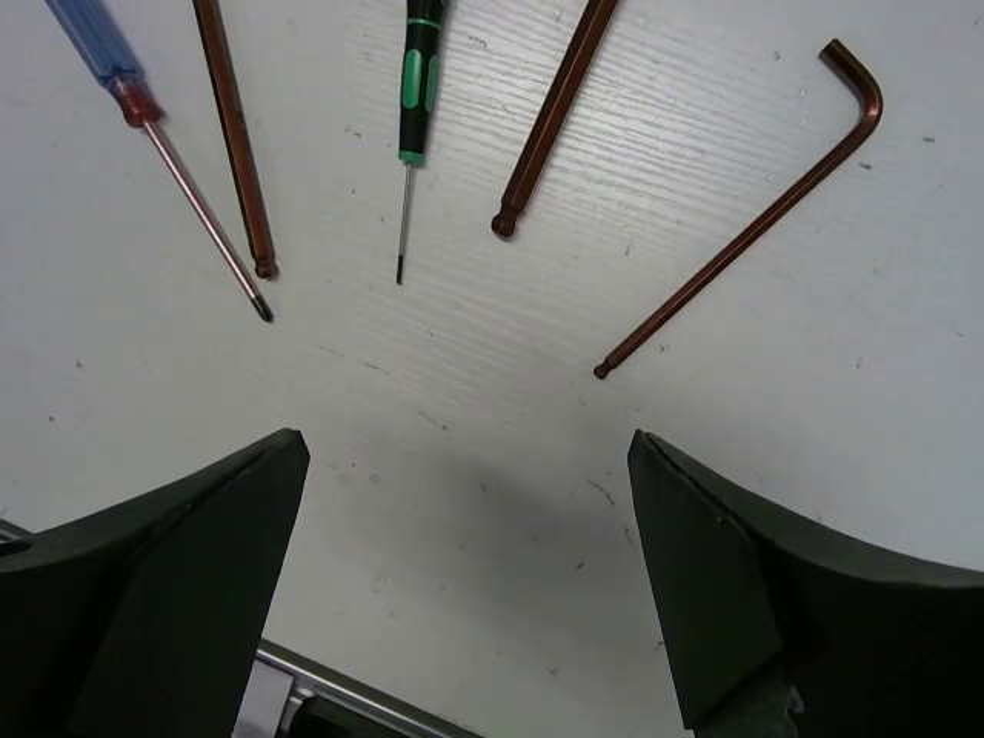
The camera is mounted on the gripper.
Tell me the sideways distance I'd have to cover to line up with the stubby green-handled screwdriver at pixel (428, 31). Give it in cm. left 1.9 centimetres
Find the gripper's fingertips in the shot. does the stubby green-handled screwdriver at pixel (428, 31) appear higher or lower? higher
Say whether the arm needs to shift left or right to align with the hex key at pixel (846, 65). right
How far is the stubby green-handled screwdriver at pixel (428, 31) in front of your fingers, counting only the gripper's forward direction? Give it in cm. about 16.2 centimetres
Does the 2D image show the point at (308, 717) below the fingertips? yes
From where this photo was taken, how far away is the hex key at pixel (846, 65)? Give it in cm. about 21.1 centimetres
